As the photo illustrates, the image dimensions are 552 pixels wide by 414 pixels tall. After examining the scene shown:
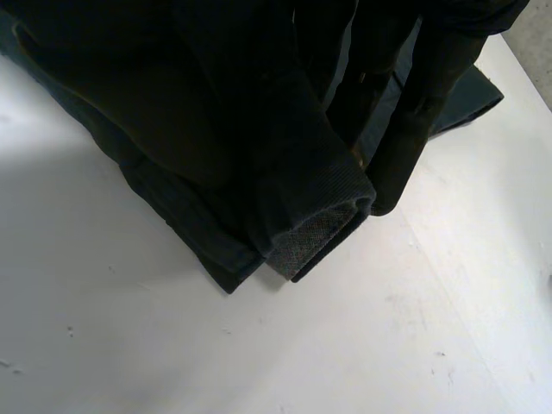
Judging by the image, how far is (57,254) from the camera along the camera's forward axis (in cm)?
11.0

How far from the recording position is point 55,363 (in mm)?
100

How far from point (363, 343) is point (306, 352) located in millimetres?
34

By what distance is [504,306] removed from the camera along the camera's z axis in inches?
9.52

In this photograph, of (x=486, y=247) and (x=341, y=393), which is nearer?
(x=341, y=393)

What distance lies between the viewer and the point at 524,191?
0.35 metres

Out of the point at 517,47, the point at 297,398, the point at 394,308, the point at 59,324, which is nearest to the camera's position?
the point at 59,324

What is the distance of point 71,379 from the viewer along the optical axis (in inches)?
3.95

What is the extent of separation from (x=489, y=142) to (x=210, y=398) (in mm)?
357

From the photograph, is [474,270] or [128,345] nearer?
[128,345]

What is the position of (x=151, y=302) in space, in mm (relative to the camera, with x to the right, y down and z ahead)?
(-43, 35, 120)

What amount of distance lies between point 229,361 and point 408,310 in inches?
4.32

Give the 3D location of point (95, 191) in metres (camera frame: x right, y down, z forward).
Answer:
(-0.065, -0.005, 0.124)

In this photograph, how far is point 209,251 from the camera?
0.416 ft

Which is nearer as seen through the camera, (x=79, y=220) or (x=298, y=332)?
(x=79, y=220)

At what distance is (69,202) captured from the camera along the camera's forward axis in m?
0.12

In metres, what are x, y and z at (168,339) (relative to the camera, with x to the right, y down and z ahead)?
(-0.036, 0.047, 0.118)

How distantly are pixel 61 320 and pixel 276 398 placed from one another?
8.1cm

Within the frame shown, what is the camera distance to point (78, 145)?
127mm

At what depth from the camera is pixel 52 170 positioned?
11.9 cm

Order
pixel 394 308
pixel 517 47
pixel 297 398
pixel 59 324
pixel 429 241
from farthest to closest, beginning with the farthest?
pixel 517 47 > pixel 429 241 > pixel 394 308 > pixel 297 398 > pixel 59 324

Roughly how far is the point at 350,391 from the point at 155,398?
8.4 centimetres

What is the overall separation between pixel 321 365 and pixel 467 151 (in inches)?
9.90
